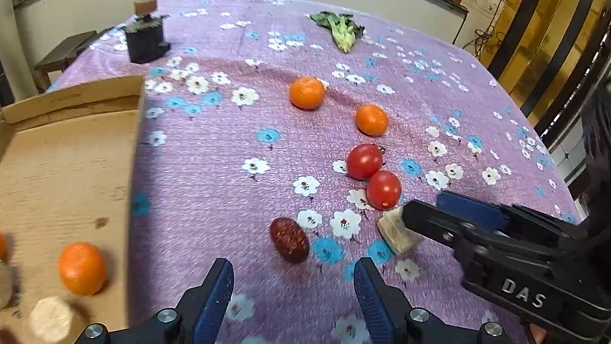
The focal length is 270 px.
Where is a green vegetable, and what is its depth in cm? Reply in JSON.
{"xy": [345, 31], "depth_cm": 39.3}
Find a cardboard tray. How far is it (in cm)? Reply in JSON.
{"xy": [84, 152], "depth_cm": 19.0}
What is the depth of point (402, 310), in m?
0.079
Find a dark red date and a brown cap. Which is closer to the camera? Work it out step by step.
Dark red date: at (290, 239), depth ≈ 16.8 cm
Brown cap: at (144, 5), depth ≈ 24.3 cm
Depths: 16.8 < 24.3
Closer: dark red date
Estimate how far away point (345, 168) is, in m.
0.232
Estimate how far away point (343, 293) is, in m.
0.167
